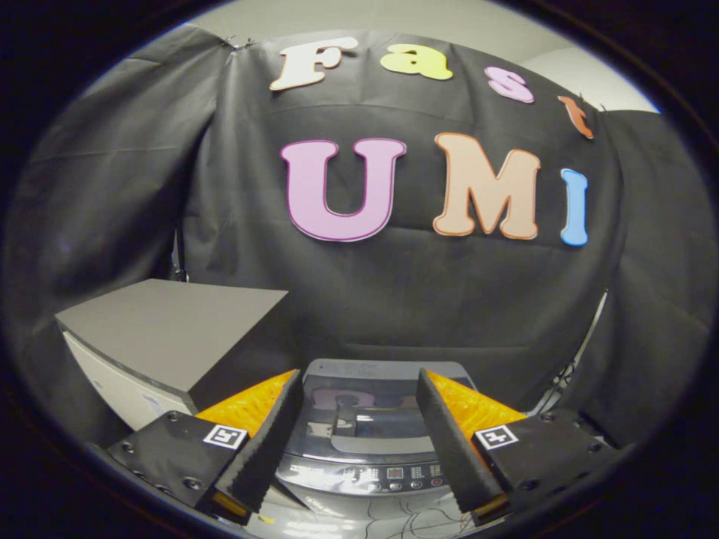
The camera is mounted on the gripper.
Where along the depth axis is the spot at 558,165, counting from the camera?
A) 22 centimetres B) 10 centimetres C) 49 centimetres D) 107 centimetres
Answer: C) 49 centimetres
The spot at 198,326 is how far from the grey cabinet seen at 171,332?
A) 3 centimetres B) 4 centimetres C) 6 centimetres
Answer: B) 4 centimetres
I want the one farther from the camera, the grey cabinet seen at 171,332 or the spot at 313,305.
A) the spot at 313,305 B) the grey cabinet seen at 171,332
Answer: A) the spot at 313,305
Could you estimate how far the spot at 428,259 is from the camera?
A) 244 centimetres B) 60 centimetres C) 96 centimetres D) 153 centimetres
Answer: B) 60 centimetres
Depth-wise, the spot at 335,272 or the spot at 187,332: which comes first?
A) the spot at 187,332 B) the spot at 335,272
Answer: A) the spot at 187,332
